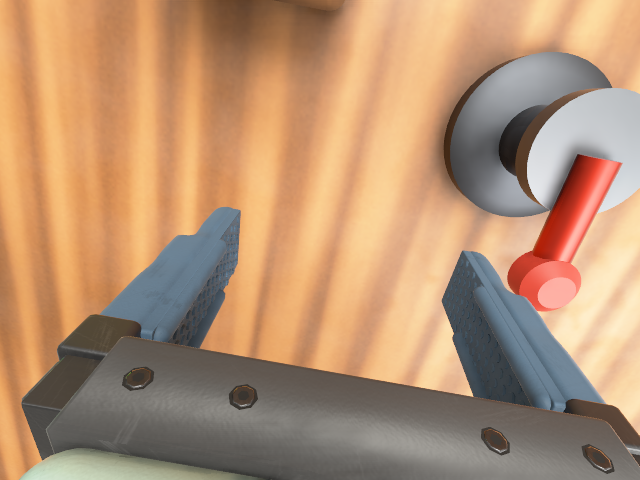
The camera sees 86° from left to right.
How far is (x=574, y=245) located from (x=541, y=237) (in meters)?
0.014

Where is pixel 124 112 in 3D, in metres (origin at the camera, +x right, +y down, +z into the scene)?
(-0.134, -0.088, 0.237)

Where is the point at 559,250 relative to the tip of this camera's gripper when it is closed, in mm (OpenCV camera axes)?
(107, -2, 18)

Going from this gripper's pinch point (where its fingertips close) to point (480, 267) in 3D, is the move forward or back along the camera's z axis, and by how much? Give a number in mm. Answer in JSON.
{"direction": "back", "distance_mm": 18}

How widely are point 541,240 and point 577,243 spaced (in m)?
0.015

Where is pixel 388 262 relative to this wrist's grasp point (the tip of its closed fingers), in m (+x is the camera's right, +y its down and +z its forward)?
(0.042, 0.010, 0.118)

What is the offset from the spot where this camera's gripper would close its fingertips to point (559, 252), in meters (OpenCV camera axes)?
(0.107, -0.001, 0.018)

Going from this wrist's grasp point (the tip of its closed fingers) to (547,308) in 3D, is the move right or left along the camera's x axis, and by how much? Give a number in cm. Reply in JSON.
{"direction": "right", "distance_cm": 10.5}

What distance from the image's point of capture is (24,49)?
0.225 meters

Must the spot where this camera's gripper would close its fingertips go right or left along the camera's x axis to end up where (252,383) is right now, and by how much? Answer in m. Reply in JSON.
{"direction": "left", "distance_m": 0.023}

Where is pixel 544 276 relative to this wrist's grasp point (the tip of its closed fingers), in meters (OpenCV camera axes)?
(0.100, 0.011, 0.018)

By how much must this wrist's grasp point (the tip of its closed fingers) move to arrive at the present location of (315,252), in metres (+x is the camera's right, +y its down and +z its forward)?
(-0.015, 0.002, 0.118)

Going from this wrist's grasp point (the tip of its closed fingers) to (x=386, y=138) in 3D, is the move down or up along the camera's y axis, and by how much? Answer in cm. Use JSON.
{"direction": "up", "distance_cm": 7.7}

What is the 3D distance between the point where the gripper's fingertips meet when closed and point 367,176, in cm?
10.9

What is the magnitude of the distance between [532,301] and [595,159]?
7.3cm

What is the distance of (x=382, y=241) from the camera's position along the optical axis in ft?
0.866

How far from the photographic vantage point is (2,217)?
273 millimetres

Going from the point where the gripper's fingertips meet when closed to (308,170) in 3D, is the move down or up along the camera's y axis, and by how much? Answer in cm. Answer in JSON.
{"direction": "up", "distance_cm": 5.7}

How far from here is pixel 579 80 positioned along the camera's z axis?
0.198 meters

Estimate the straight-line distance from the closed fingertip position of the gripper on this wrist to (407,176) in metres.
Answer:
0.117
